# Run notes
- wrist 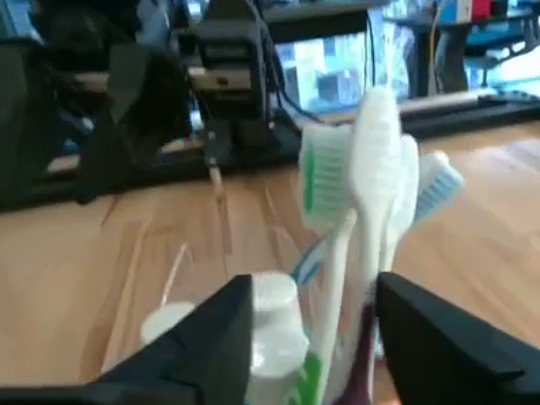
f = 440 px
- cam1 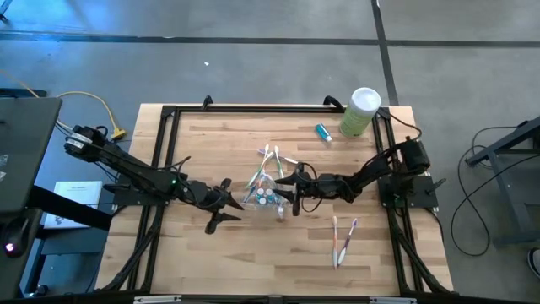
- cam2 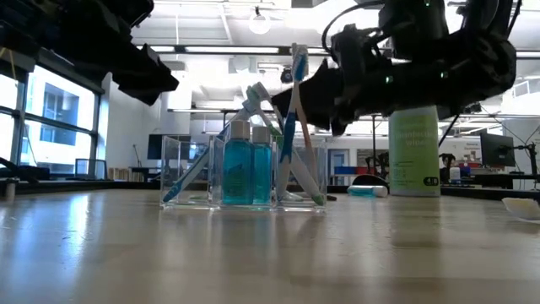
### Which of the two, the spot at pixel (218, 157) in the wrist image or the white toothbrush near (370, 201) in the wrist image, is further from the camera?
the spot at pixel (218, 157) in the wrist image

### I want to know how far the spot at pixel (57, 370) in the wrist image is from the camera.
10.8in

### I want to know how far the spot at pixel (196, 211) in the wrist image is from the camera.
17.9in

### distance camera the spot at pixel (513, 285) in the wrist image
11.1in

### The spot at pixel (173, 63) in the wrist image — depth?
8.8in

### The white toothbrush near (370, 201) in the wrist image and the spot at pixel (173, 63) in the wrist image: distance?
6.2in

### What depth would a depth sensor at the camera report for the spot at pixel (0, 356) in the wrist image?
11.5in

